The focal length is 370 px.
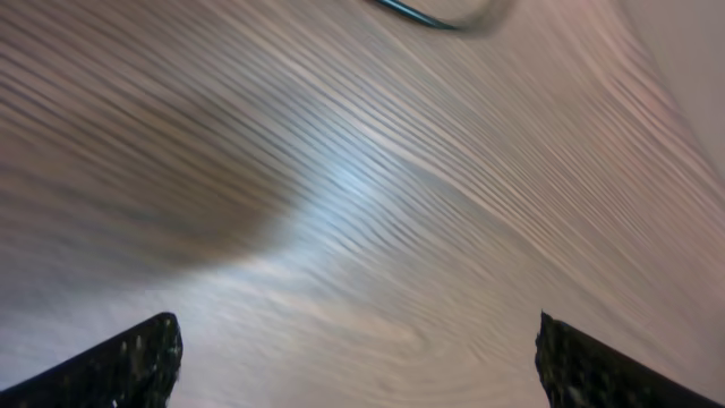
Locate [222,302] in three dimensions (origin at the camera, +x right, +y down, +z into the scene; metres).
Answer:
(-0.070, 0.048, 0.181)

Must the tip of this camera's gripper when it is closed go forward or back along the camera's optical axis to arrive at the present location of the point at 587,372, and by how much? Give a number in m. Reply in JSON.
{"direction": "back", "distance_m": 0.020}

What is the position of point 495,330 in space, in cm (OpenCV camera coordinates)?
(9.5, 9.1, 26.5)

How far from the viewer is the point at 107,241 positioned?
0.511ft

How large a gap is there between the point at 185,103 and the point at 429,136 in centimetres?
12.6

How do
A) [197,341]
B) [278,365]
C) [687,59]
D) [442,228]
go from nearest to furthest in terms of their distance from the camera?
[197,341], [278,365], [442,228], [687,59]

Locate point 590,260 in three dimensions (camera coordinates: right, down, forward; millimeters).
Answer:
(183, 45, 295)

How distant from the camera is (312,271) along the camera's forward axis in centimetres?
19.7

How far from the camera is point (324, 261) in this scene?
7.85 inches

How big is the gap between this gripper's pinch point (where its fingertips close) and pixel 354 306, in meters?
0.120

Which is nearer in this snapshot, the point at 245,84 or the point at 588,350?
the point at 588,350

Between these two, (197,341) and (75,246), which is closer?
(75,246)

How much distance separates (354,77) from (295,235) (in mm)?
85

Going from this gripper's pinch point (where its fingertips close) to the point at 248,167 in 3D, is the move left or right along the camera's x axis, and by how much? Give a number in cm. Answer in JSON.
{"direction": "left", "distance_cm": 5.3}

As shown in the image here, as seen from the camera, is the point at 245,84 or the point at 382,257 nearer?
the point at 245,84

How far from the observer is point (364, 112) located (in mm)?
192

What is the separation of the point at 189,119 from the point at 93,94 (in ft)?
0.116

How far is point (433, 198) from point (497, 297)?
96 mm

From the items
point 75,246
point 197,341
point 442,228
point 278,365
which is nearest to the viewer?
point 75,246

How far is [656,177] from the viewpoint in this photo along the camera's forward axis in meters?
0.310

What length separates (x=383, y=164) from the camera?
0.202 meters

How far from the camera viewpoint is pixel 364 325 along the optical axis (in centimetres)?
21.8

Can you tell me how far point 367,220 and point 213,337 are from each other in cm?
9.9

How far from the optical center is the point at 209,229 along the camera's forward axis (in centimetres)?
17.2

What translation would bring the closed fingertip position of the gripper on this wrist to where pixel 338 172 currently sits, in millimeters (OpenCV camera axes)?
(-12, -50, 97)

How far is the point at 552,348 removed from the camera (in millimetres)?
88

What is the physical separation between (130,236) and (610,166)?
0.319 m
